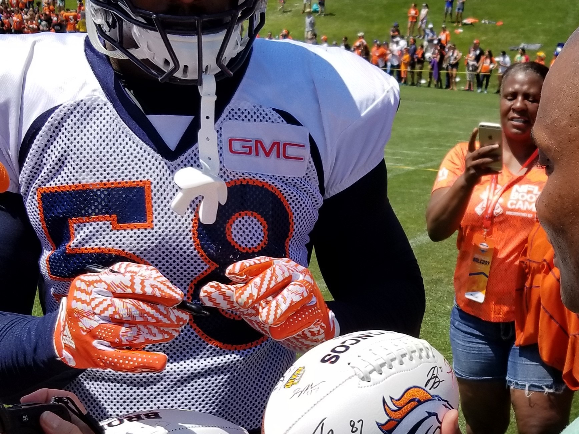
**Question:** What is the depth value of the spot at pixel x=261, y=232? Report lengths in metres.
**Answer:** about 1.60 metres

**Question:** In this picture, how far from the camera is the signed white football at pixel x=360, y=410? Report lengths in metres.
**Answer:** about 1.45 metres

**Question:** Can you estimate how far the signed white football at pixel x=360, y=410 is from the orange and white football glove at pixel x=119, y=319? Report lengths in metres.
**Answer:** about 0.30 metres

